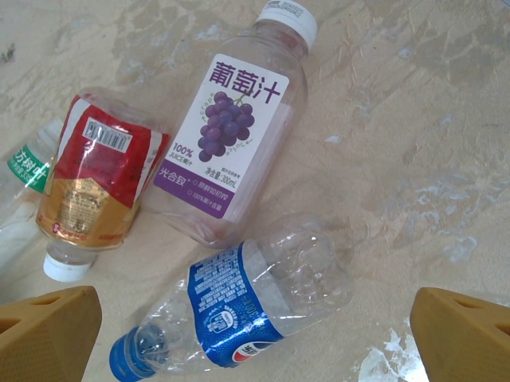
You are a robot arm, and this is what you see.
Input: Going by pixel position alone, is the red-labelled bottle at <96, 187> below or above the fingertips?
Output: above
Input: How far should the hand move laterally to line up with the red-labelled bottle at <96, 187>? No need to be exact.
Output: 4 in to the left
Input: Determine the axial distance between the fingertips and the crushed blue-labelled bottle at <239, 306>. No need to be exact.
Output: roughly 2 in
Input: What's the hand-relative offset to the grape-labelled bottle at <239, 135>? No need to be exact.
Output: 0 in to the left; 1 in up; 4 in forward
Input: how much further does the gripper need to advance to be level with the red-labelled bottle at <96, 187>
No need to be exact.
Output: roughly 4 in
